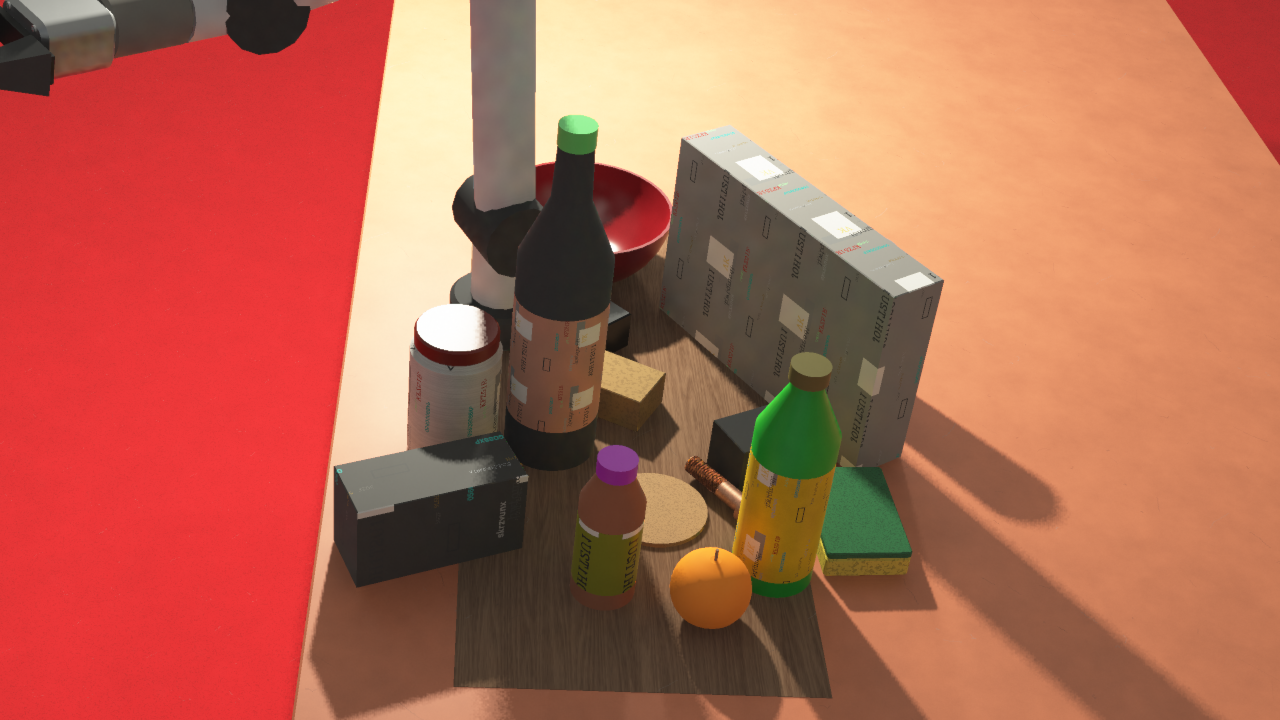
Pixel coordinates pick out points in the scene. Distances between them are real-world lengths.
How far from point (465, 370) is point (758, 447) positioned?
243 mm

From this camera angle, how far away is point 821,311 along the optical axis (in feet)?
4.72

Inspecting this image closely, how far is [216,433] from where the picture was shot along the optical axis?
2.46 m

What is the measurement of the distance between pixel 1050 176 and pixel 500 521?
0.88 metres

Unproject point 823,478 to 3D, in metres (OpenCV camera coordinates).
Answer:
(0.134, 0.087, 1.278)

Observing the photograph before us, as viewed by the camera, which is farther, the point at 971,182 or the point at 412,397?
the point at 971,182

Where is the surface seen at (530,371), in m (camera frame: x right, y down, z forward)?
(-0.086, 0.009, 1.380)

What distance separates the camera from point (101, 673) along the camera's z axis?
208.0 centimetres

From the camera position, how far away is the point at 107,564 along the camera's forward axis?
87.69 inches

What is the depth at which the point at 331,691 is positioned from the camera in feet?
3.99

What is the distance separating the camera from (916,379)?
4.736ft

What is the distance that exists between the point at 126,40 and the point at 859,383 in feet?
2.06

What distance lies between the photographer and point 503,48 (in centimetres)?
139.6

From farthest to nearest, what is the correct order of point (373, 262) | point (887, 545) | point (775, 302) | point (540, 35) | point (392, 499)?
point (540, 35) → point (373, 262) → point (775, 302) → point (887, 545) → point (392, 499)

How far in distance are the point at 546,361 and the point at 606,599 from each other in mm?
195

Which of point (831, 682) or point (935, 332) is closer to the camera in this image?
point (831, 682)

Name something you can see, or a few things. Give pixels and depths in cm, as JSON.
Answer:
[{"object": "jar", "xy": [453, 375], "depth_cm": 135.5}, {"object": "bottle", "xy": [560, 314], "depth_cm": 134.1}]

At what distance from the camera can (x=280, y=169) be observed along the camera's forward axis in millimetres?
3050
